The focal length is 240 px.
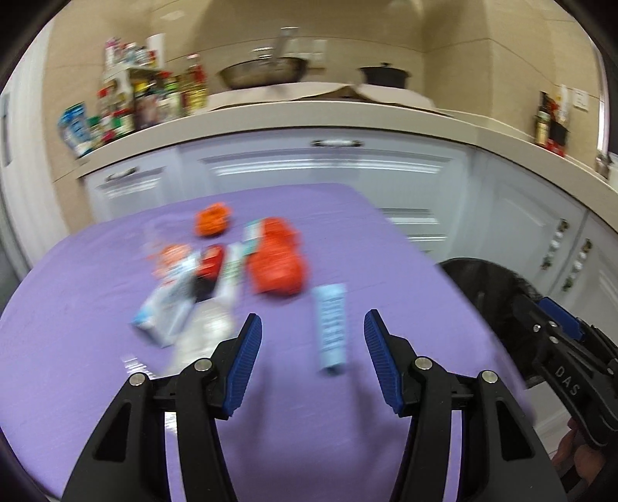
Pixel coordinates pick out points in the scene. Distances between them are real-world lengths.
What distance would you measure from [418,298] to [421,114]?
0.489 metres

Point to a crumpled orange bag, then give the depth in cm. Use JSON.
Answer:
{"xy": [276, 267], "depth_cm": 19.7}

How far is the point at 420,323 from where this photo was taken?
18.3 cm

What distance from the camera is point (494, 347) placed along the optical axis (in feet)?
0.507

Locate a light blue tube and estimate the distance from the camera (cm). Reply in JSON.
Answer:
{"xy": [330, 328], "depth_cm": 17.1}

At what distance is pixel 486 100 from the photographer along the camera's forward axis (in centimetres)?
49.0

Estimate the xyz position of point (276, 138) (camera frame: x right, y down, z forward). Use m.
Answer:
(-0.084, -0.281, 0.493)

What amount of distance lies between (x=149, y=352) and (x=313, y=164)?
1.702 feet

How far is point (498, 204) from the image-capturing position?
47.5cm

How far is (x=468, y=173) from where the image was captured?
1.858ft

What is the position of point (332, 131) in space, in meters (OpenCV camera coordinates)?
(0.046, -0.295, 0.491)

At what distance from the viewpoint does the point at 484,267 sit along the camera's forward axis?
0.372 metres

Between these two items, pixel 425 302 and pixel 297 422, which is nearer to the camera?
pixel 297 422

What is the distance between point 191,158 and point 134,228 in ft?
0.815

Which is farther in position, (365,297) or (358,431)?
(365,297)

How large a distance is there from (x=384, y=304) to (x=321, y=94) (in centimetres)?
51.7

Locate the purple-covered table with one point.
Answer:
(97, 270)

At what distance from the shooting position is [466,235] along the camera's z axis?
642 mm

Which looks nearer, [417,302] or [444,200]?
[417,302]

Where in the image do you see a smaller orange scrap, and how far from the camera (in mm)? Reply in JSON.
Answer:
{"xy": [213, 220], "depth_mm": 291}

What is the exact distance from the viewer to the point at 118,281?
0.746ft
